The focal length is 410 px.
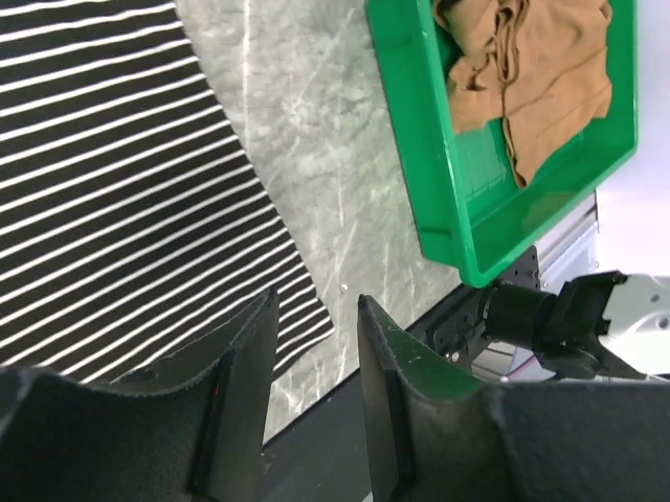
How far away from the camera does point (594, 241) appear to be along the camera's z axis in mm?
613

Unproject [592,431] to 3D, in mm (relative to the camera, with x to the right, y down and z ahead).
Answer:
(20, 14, 31)

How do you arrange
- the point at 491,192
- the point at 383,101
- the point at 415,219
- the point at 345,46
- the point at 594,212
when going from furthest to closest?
the point at 594,212
the point at 491,192
the point at 415,219
the point at 383,101
the point at 345,46

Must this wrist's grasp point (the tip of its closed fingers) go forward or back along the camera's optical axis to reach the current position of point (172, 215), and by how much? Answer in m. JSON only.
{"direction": "forward", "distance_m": 0.089}

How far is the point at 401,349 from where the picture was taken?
92 mm

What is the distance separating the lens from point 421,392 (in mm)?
65

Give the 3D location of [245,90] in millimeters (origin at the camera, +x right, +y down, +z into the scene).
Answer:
(-55, -102, 256)

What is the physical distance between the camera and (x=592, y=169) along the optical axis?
18.87 inches

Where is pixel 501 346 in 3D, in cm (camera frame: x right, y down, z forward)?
(19.4, 10.7, 47.0)

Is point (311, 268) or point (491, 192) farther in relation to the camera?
point (491, 192)

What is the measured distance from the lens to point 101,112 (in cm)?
21.0

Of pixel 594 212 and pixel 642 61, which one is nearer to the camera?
pixel 642 61

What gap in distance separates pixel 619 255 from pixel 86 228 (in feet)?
2.251

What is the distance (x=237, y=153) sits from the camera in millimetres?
257

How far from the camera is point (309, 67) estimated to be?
282mm

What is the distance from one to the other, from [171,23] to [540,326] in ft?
1.243

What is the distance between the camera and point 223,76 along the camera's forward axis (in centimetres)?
24.6

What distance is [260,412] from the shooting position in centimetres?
11.7

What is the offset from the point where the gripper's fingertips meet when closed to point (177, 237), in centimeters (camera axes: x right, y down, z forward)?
(-8.6, -2.7, 9.3)

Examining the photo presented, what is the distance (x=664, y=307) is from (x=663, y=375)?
56 mm

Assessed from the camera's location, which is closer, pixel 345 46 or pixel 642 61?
pixel 345 46

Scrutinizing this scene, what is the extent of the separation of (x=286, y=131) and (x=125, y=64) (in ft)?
0.335

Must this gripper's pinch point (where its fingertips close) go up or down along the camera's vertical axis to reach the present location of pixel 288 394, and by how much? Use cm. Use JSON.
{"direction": "down", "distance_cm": 8.8}

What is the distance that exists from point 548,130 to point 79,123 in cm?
45.7

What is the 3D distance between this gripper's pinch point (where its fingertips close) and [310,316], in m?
0.163

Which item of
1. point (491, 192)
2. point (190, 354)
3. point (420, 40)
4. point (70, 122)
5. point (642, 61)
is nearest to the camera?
point (190, 354)

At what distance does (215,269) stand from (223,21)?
15.0 centimetres
